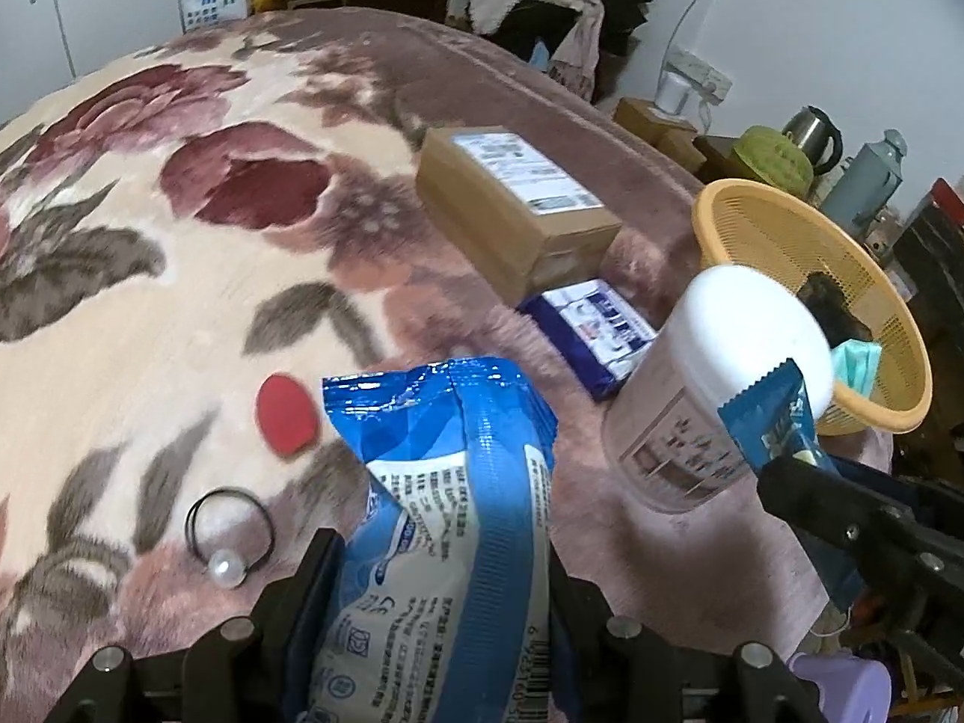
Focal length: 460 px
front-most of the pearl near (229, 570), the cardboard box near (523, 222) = the pearl
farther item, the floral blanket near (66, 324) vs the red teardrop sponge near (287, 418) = the floral blanket
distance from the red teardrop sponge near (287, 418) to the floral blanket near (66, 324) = 10 inches
